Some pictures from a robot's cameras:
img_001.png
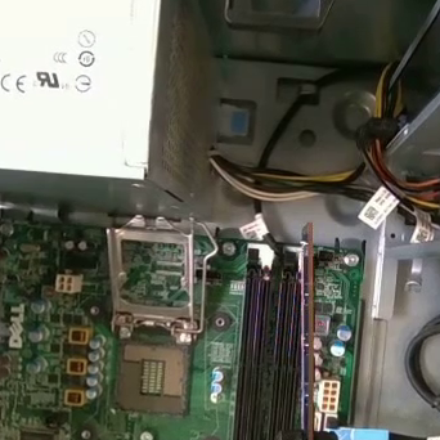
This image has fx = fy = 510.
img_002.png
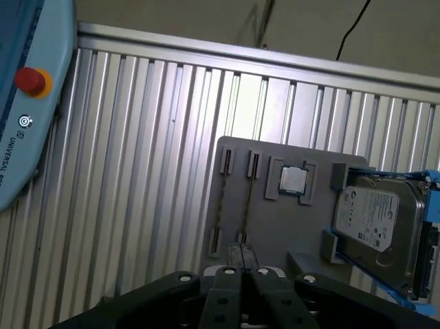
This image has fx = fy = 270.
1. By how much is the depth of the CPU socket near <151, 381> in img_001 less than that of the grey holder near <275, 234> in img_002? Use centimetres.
6.7 cm
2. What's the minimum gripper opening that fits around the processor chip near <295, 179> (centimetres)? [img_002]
about 3.5 cm
